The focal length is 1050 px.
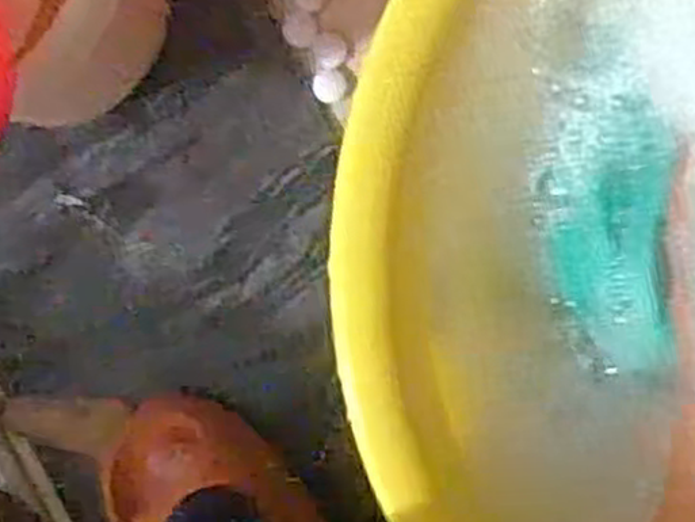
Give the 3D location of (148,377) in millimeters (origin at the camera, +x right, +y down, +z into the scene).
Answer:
(-125, 74, 665)

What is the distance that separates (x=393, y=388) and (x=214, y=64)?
37.0 cm

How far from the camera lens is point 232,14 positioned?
62.5cm

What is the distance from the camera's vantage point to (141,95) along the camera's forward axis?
640 mm

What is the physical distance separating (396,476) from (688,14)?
16.2 centimetres

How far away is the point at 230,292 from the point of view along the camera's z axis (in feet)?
2.211

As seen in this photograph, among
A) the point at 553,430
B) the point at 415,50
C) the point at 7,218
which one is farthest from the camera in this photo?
the point at 7,218

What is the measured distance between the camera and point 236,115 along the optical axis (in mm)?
646

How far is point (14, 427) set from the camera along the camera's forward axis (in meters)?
0.658

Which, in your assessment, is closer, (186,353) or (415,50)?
(415,50)

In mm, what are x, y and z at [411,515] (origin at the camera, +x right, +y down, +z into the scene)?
(19, 78, 312)

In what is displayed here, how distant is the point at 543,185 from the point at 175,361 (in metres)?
0.366

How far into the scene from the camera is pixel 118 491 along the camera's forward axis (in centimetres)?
62.0

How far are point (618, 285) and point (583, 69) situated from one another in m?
0.072

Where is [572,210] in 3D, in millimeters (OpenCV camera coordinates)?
(76, -17, 356)

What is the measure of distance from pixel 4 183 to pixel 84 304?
0.084 metres

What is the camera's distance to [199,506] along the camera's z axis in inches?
19.10

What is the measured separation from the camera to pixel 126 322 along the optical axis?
0.661m

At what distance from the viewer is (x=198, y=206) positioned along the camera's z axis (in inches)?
25.99

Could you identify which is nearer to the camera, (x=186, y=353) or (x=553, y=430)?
(x=553, y=430)

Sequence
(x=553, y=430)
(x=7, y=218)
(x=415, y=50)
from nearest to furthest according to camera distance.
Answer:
1. (x=415, y=50)
2. (x=553, y=430)
3. (x=7, y=218)

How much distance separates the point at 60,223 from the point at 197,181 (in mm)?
85

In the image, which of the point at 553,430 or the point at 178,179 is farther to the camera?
the point at 178,179
